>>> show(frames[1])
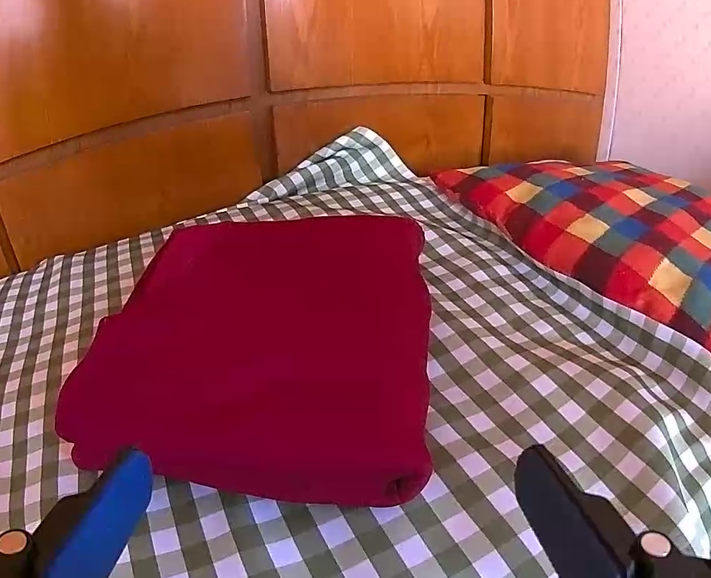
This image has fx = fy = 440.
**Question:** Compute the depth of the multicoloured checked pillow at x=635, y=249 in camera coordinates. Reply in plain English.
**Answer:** About 36cm.

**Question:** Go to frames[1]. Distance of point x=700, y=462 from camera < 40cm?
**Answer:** Yes.

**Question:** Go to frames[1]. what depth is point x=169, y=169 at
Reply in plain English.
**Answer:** About 56cm.

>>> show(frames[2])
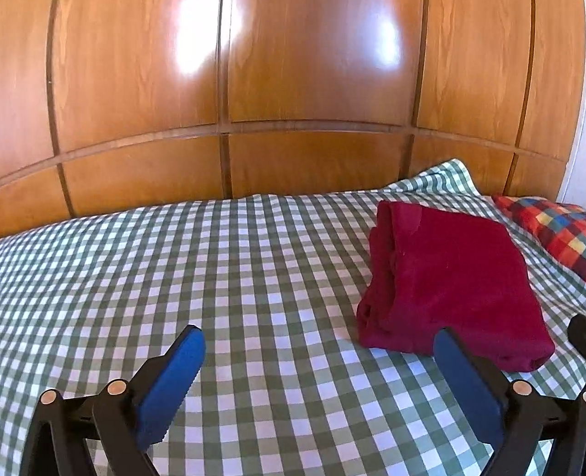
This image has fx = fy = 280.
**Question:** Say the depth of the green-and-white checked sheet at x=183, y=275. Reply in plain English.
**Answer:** Approximately 34cm.

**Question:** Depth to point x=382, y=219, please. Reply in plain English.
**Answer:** 38cm.

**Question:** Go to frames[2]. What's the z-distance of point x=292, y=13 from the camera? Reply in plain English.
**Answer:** Around 40cm.

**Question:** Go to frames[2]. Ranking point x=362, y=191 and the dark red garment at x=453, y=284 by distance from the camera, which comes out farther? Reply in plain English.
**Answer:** Point x=362, y=191 sits farther back.

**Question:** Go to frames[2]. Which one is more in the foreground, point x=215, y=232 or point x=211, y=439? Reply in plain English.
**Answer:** Point x=211, y=439 is nearer.

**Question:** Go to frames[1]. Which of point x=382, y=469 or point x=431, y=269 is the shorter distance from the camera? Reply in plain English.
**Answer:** Point x=382, y=469 is closest.

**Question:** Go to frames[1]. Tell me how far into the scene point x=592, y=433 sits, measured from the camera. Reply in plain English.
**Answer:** It's roughly 25cm from the lens.

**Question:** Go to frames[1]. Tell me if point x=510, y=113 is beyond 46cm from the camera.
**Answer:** Yes.

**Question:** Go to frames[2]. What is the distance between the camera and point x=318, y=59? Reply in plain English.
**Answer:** About 45cm.

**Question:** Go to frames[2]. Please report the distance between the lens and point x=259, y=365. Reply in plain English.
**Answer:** Around 24cm.

